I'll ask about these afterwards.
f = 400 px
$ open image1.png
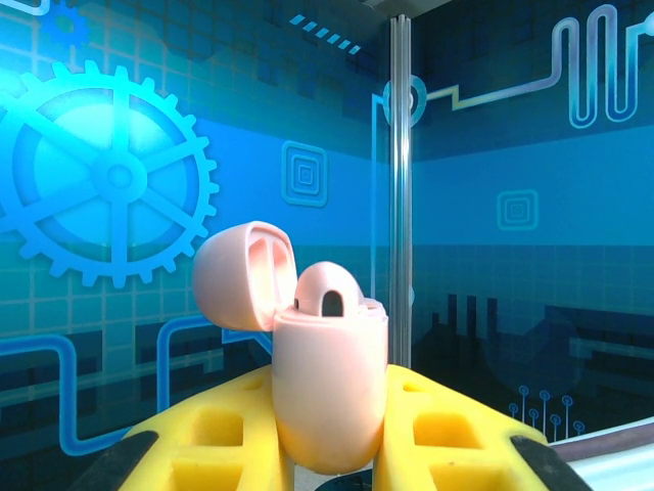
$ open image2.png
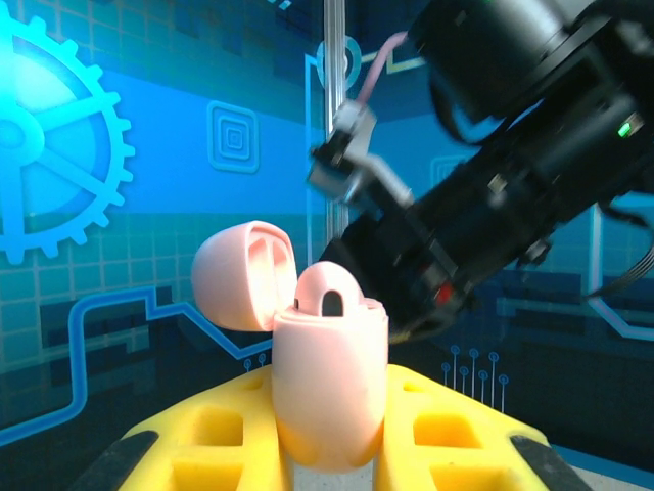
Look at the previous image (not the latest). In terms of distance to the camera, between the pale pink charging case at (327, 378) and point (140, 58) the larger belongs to point (140, 58).
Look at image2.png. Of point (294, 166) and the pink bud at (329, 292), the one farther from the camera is point (294, 166).
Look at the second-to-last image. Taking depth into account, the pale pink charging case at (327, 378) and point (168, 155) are 572 mm apart.
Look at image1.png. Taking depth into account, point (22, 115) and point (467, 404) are 556 mm apart.
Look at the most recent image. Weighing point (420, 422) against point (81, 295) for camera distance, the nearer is point (420, 422).
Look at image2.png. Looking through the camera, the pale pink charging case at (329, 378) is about 61 mm away.
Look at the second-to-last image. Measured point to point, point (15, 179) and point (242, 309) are 508 mm apart.
